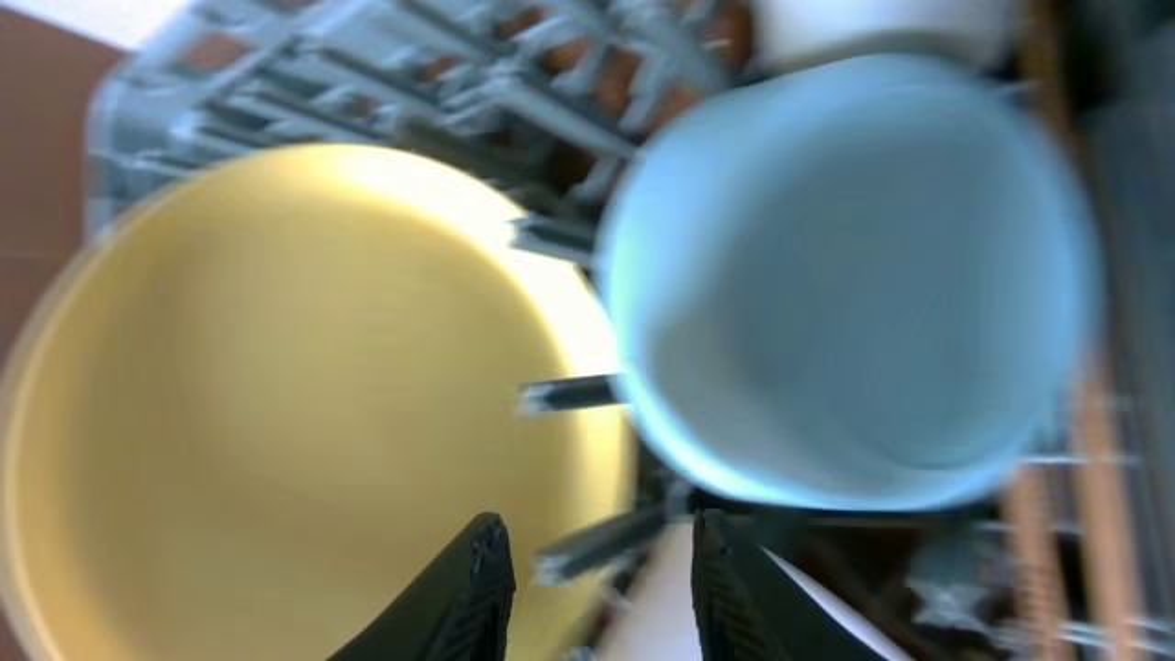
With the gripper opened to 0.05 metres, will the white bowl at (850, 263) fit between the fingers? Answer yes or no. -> No.
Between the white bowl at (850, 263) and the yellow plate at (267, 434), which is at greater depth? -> The yellow plate.
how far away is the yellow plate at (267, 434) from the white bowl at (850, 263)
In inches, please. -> 6.6 inches.
